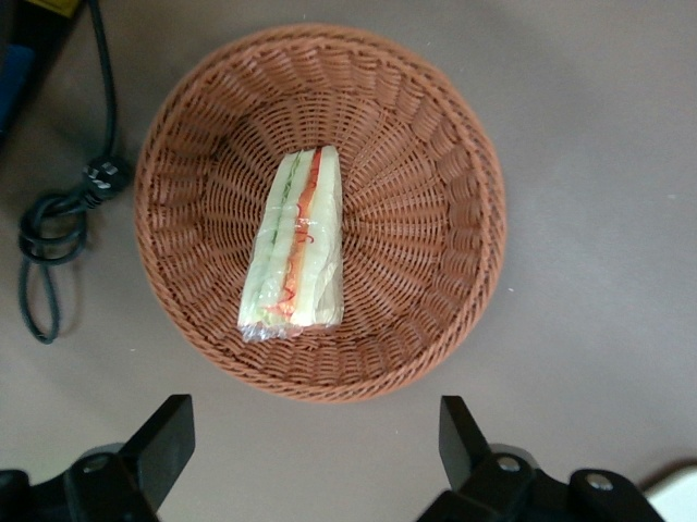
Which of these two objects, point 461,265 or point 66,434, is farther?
point 66,434

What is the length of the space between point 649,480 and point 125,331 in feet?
1.74

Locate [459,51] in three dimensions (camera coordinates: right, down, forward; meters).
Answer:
(0.083, -0.167, 0.326)

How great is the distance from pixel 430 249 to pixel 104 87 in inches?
12.77

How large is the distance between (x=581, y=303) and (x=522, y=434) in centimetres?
13.8

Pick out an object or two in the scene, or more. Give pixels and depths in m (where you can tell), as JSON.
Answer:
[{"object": "coiled cable", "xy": [49, 240]}, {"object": "round orange-brown wicker basket", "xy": [457, 196], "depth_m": 0.330}, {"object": "sandwich", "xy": [294, 245], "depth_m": 0.287}]

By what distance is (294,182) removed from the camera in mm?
322

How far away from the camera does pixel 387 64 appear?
293mm

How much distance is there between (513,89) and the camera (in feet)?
1.07

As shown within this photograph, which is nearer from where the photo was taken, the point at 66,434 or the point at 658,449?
the point at 658,449

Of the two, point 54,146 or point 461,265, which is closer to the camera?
point 461,265

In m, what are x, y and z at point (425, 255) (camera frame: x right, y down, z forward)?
(0.062, -0.010, 0.357)

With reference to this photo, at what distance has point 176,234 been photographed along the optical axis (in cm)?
36.7

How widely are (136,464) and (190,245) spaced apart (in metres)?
0.29

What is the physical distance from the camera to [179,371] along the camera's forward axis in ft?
1.44

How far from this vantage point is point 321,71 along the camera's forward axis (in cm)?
32.0

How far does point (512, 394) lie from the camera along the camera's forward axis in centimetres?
39.0

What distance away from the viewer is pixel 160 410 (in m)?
0.13
